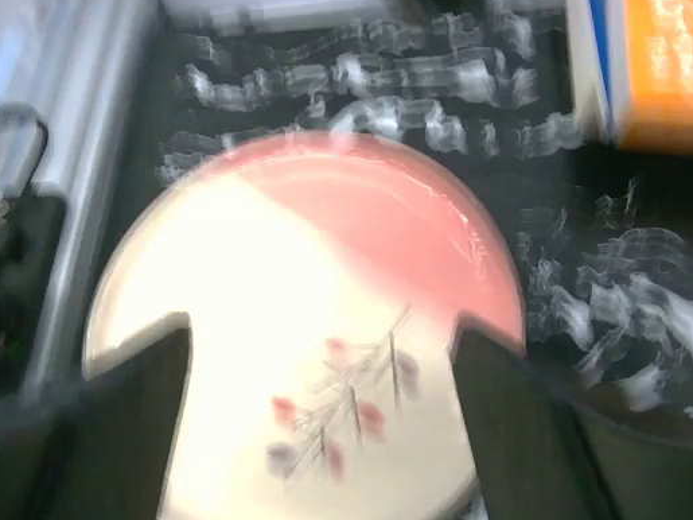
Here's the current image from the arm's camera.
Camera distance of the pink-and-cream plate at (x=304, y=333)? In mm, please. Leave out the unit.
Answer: 257
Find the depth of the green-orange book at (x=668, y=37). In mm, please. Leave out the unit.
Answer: 253
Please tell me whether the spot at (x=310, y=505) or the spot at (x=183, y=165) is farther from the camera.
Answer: spot at (x=183, y=165)
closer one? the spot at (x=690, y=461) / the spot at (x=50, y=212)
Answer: spot at (x=690, y=461)
